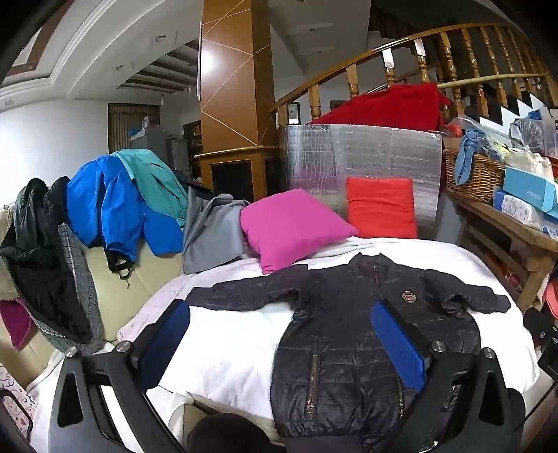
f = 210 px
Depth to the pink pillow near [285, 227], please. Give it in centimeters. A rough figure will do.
Roughly 77 centimeters
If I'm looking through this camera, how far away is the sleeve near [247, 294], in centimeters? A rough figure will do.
Roughly 55 centimeters
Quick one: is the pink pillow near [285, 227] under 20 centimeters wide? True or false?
False
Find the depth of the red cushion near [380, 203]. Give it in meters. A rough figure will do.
Roughly 1.03 meters
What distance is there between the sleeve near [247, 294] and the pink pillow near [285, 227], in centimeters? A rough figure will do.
Roughly 31 centimeters
